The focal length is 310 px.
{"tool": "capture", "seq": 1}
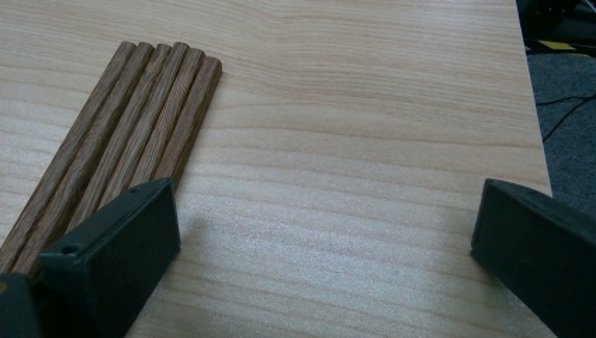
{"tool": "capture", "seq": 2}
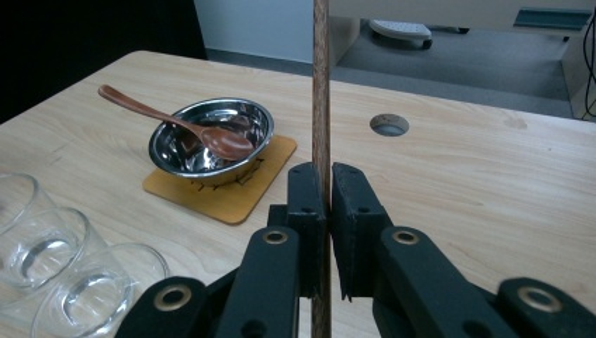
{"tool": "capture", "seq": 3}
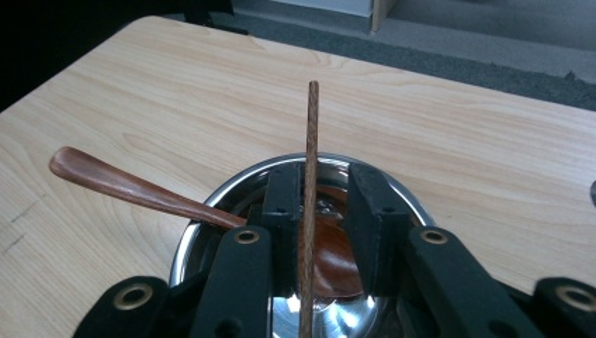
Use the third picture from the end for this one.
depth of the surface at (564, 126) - 821 mm
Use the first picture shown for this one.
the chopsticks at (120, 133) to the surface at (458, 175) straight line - 121 mm
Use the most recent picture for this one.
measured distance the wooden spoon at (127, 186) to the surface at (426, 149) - 210 mm
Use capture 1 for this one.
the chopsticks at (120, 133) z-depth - 108 mm
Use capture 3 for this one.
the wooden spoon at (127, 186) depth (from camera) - 159 mm
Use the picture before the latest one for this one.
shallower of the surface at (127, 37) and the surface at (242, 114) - the surface at (242, 114)
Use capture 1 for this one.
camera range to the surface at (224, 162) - 110 mm
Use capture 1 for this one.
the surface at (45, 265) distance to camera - 52 mm
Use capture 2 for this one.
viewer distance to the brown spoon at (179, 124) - 349 mm
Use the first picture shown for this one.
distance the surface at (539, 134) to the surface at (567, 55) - 1147 mm
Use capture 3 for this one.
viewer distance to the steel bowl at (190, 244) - 161 mm
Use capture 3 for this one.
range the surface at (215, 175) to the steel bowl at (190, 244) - 94 mm
